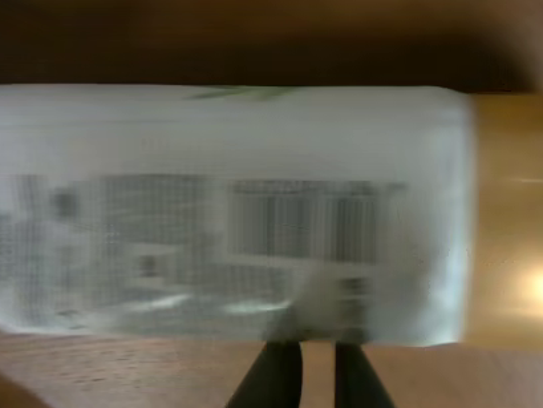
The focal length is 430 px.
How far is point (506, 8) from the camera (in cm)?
9.6
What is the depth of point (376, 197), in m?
0.078
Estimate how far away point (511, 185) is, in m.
0.076
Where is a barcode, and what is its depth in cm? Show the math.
Pixel: (302, 219)
Endpoints: (231, 216), (380, 223)
Apparent size = sqrt((380 - 231)^2 + (223 - 216)^2) = 149 px
True size: about 2.8 cm
Depth = focal length * true size / apparent size = 430 * 2.8 / 149 = 8.1 cm
